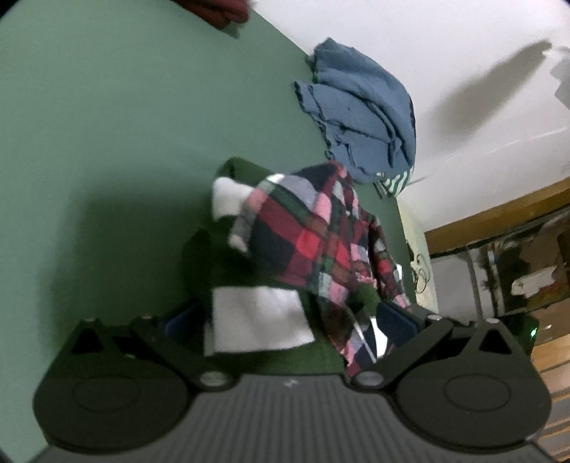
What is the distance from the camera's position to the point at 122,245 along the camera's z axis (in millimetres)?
125

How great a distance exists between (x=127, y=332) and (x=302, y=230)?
8.9 centimetres

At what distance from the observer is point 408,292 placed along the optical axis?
47.5cm

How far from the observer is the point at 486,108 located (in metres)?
0.584

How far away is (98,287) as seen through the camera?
0.353ft

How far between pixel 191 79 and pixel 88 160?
134 millimetres

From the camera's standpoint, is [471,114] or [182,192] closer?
[182,192]

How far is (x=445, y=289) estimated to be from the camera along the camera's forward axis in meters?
2.377

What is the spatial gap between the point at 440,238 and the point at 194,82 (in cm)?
160.6

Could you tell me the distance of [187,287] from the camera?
0.493 feet

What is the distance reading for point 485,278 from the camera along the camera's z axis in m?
2.085

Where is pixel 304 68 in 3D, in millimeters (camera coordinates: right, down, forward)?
(22, -323, 427)

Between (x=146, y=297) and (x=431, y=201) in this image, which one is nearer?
(x=146, y=297)

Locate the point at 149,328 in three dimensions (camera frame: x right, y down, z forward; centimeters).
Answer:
(-5.0, 3.1, 8.1)

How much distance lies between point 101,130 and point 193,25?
20.8cm

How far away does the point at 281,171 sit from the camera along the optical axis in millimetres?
263

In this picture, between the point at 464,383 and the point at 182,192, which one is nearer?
the point at 464,383
